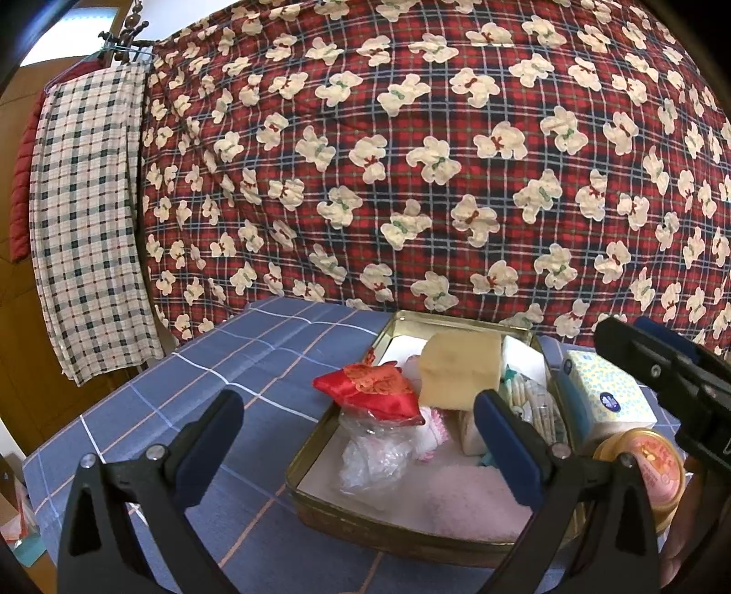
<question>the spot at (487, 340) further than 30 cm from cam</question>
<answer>Nope.</answer>
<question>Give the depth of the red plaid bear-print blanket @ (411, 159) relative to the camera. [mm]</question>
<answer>351 mm.</answer>
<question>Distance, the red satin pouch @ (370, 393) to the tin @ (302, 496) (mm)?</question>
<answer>89 mm.</answer>
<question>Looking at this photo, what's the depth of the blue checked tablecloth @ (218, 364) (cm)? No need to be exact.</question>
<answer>34 cm.</answer>
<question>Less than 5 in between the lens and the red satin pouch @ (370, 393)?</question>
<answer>Nope.</answer>
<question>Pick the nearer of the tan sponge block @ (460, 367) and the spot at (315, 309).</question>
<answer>The tan sponge block @ (460, 367).</answer>
